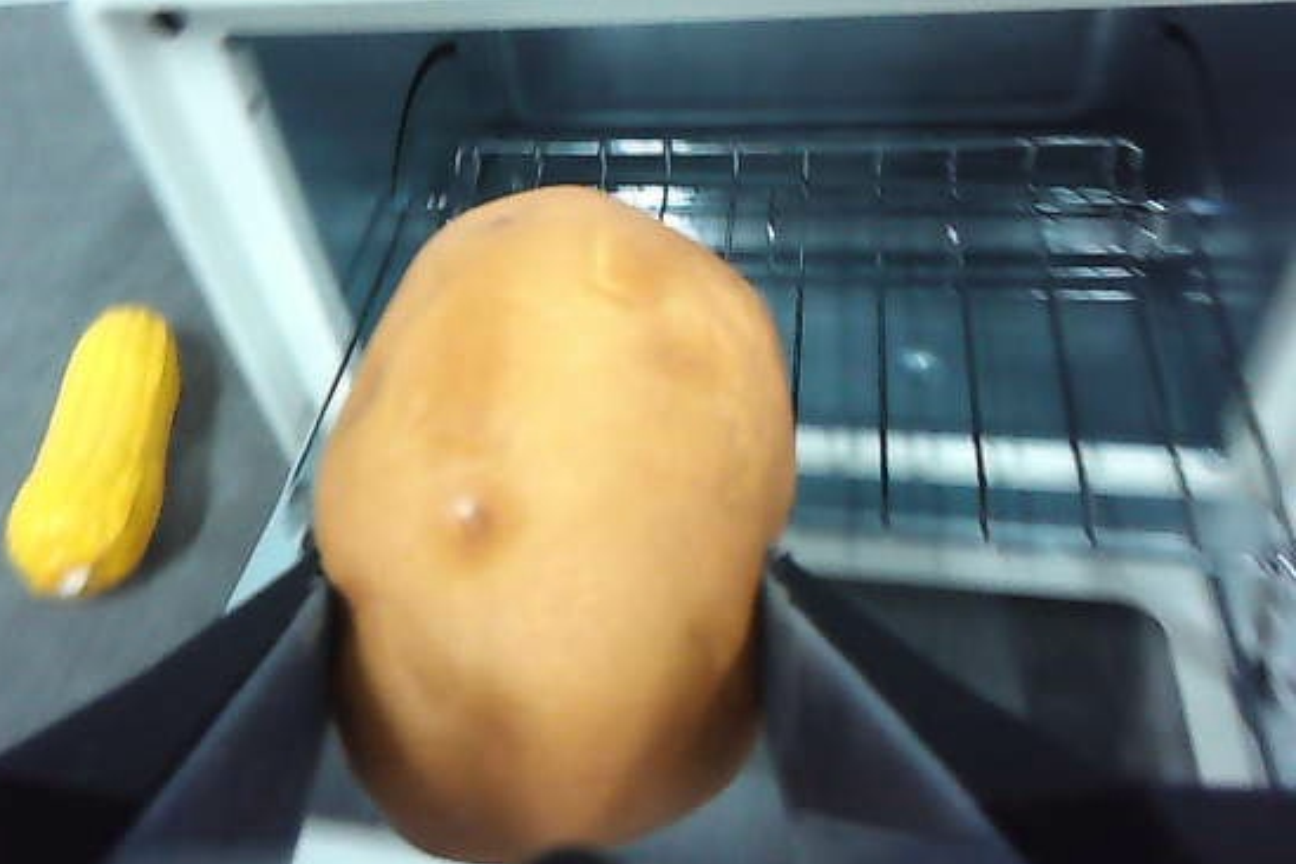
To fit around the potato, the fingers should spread 50 mm.
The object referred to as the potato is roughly 77 mm long.
